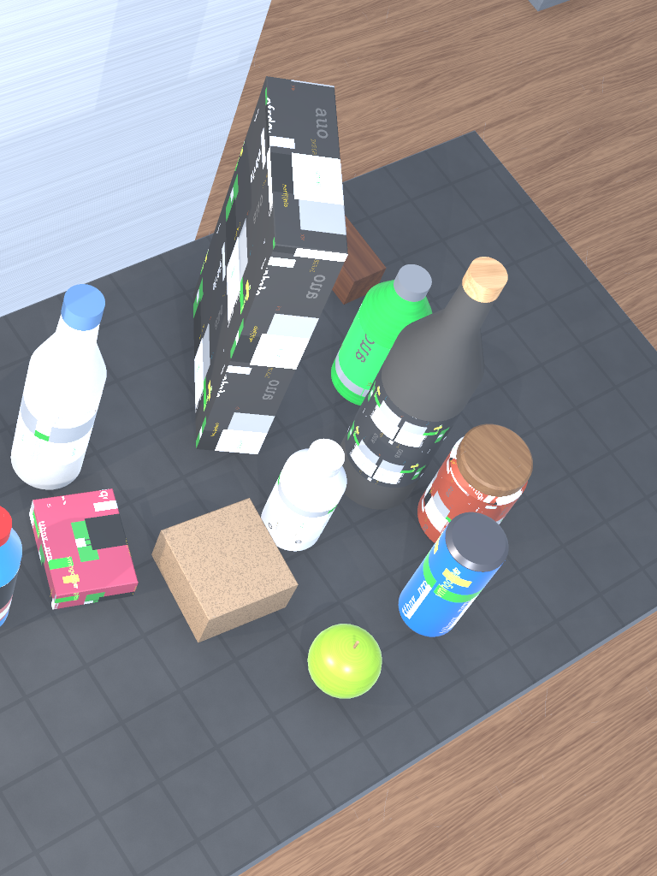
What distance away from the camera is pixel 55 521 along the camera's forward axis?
1323 mm

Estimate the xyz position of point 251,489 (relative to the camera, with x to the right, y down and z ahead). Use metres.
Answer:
(-0.066, 0.045, 1.419)

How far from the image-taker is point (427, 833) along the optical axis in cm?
230.6

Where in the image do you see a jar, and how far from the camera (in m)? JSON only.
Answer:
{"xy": [476, 478], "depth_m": 1.346}

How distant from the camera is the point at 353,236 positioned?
5.075 feet

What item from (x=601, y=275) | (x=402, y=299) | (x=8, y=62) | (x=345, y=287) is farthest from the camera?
(x=601, y=275)

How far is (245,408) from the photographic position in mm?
1372

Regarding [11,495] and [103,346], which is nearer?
[11,495]

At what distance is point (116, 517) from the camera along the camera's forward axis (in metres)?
1.34

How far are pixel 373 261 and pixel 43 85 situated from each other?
0.50 metres

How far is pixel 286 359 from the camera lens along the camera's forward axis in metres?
1.31

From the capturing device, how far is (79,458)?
4.425 feet

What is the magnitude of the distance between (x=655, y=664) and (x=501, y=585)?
1.19 m

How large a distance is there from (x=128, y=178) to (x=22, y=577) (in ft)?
2.89

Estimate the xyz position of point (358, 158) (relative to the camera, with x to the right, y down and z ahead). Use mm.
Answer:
(54, -501, 2935)

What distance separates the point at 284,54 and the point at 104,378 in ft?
6.15

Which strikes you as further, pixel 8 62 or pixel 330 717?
pixel 8 62

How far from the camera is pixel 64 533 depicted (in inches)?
51.97
